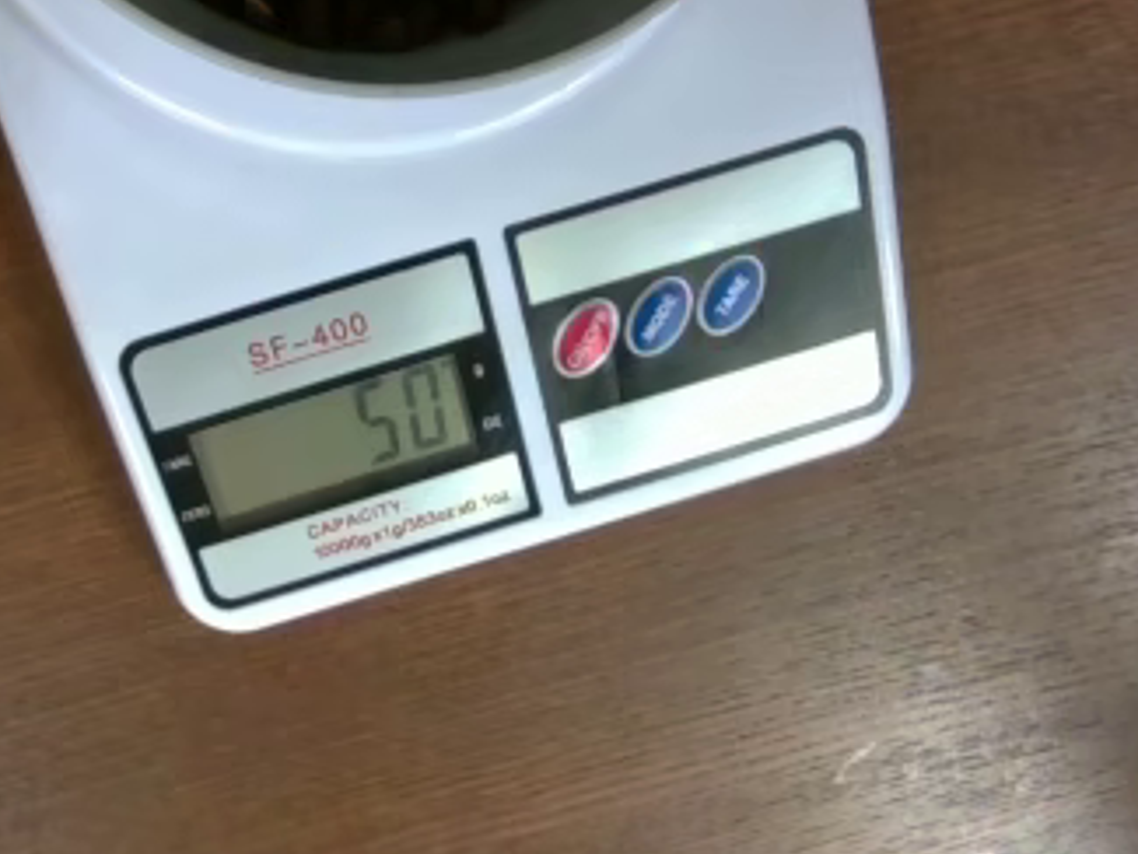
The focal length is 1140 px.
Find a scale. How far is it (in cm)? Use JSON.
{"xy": [481, 278], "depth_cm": 20.9}
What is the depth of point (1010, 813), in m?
0.272
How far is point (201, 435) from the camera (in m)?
0.213
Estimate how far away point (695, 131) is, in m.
0.205
